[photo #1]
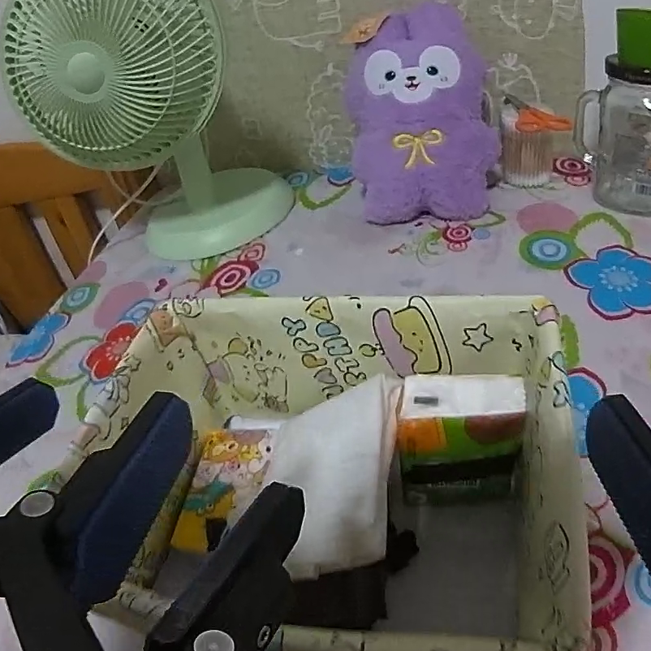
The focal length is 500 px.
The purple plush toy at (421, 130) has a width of 127 mm.
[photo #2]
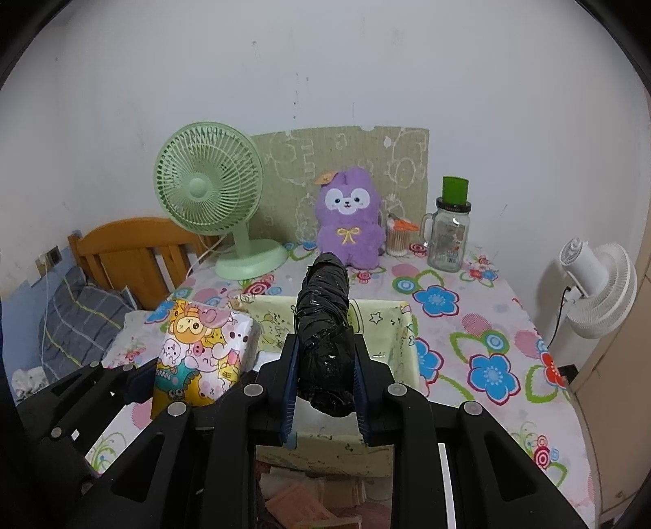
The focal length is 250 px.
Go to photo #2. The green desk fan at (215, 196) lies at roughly 377 mm from the camera.
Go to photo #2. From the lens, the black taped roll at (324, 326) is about 110 mm away.
